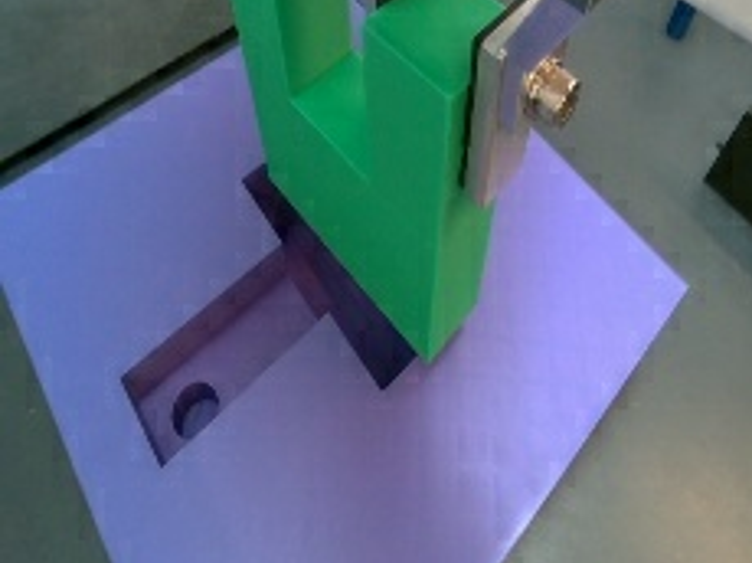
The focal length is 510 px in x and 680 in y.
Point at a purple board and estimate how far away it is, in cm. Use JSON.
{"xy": [325, 502], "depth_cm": 18.2}
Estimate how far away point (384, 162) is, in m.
0.151
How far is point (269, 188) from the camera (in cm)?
25.5
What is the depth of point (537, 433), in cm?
19.9
